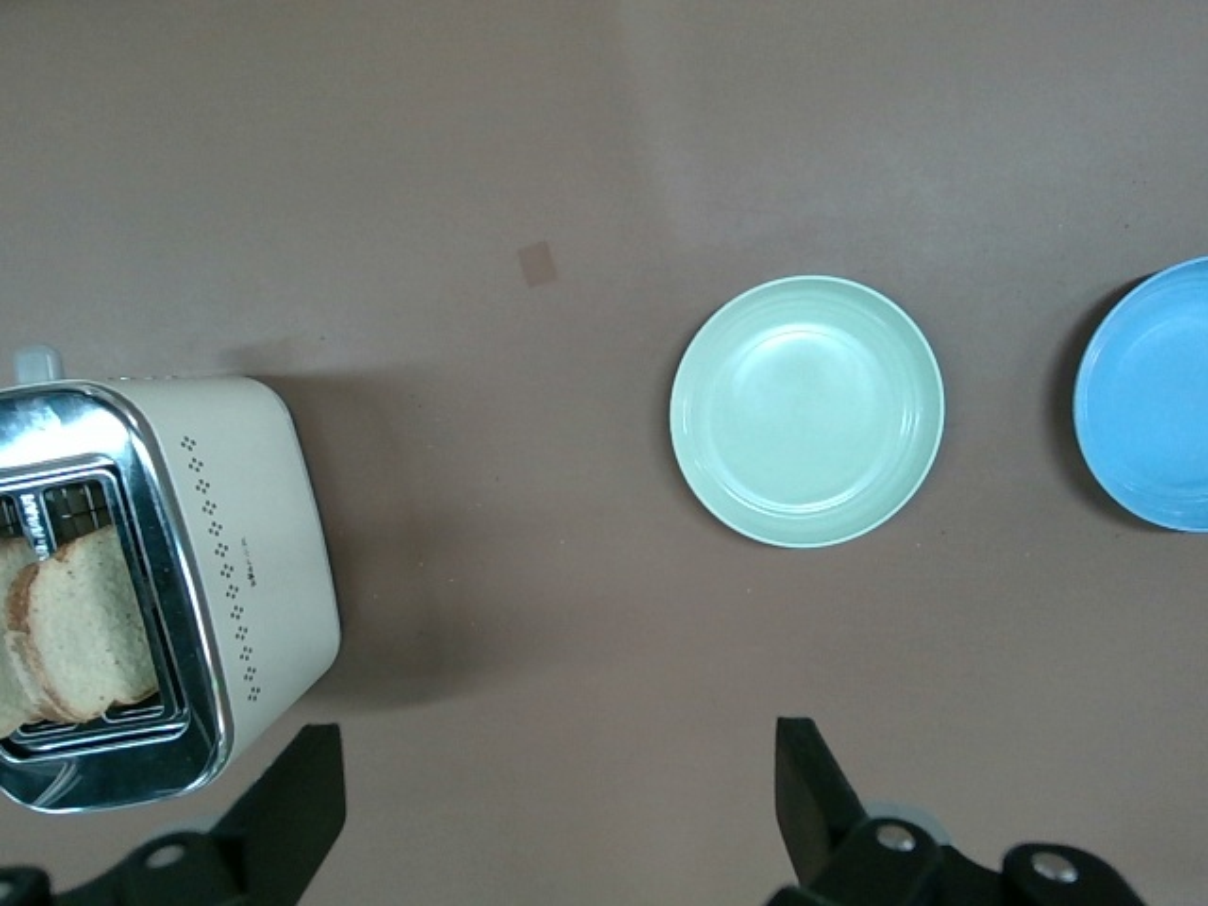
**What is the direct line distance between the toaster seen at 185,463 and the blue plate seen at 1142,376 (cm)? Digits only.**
65.0

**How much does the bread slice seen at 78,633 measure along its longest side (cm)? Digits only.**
9.1

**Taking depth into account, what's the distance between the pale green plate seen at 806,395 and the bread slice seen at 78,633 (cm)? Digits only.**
48.2

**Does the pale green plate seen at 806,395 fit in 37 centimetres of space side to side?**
yes

